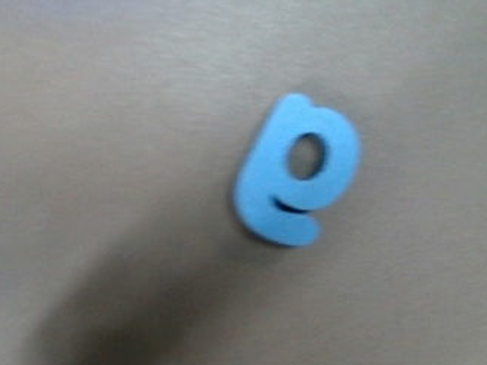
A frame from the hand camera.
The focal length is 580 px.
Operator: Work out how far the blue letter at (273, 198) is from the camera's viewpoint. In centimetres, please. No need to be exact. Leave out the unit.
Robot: 14
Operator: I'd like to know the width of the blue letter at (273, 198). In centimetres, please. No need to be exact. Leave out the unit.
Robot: 2
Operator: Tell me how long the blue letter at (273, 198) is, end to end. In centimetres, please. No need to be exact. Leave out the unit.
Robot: 3
